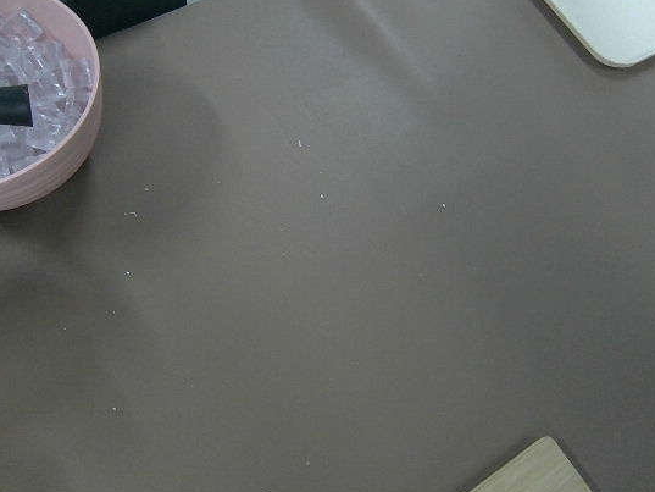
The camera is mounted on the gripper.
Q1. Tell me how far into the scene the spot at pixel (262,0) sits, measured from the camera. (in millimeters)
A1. The camera is 605 millimeters from the spot at pixel (262,0).

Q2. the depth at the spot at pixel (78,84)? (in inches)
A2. 19 inches from the camera.

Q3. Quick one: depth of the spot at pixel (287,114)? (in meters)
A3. 0.55 meters from the camera.

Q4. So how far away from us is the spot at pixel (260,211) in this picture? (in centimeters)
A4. That's 51 centimeters.

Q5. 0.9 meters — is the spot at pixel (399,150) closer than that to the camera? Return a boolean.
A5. true

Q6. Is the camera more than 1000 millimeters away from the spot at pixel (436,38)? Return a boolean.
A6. false

